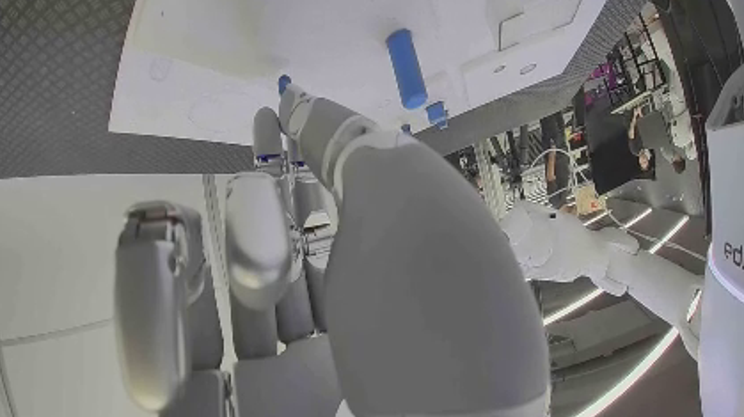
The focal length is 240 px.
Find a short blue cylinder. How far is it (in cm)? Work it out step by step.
Position in the image: (407, 70)
Edge pixels: (397, 30), (416, 106)
Size in pixels = sqrt((416 - 397)^2 + (106 - 30)^2) = 78 px
True size: about 4.2 cm
Depth = focal length * true size / size in pixels = 240 * 4.2 / 78 = 12.9 cm
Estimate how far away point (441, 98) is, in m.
0.27
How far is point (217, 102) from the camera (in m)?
0.17
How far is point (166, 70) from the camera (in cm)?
11.7
